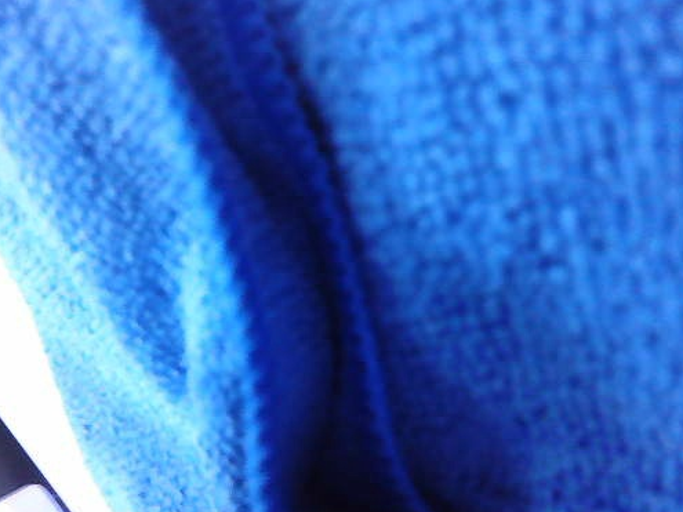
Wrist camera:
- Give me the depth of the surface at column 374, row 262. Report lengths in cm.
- 7.6 cm
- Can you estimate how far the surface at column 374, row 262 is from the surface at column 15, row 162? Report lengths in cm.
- 5.4 cm
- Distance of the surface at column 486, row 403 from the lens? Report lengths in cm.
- 8.0 cm
